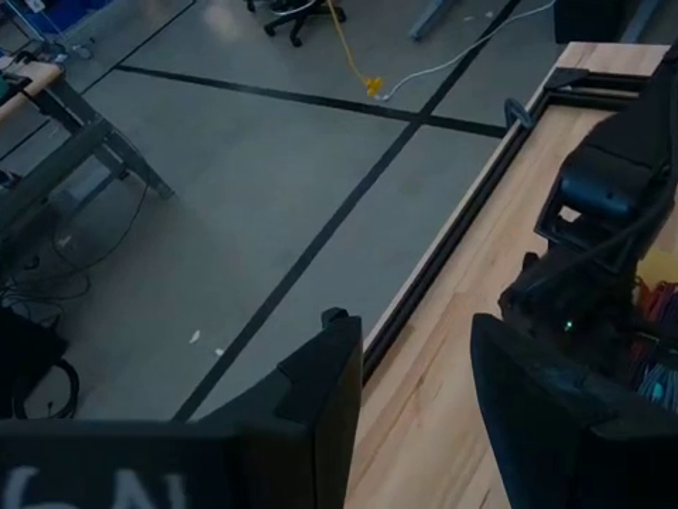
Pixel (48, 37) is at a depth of 4.615 metres.
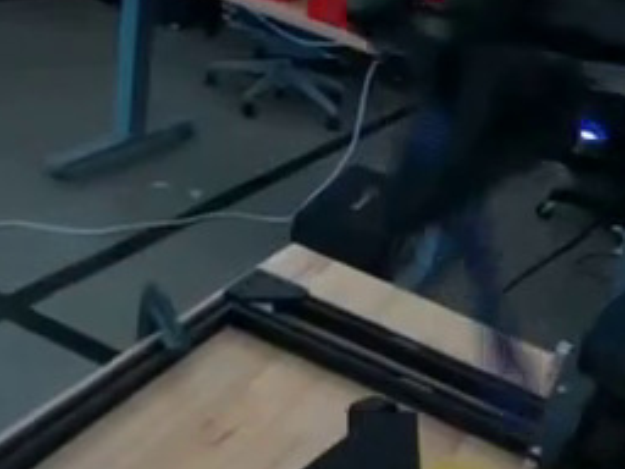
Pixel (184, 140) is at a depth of 3.350 metres.
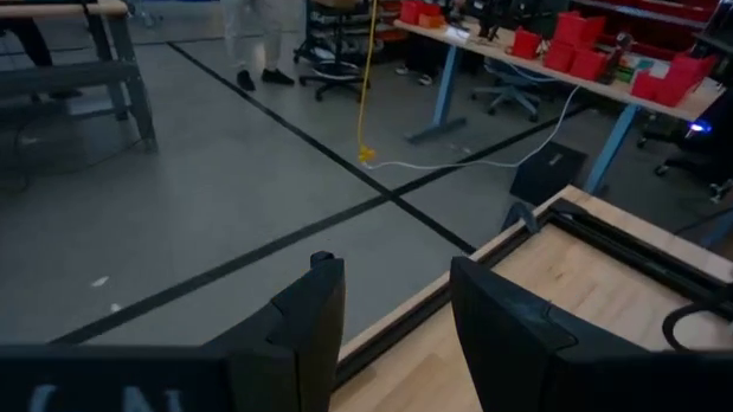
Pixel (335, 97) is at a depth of 3.468 metres.
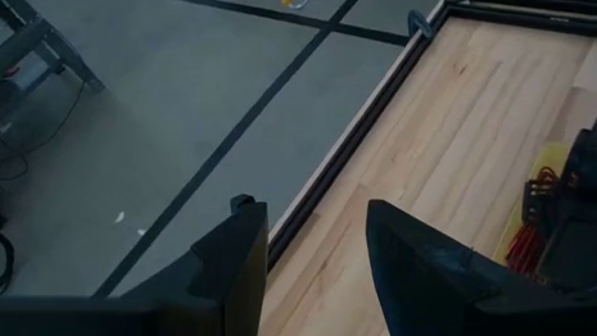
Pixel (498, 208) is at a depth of 0.585 metres.
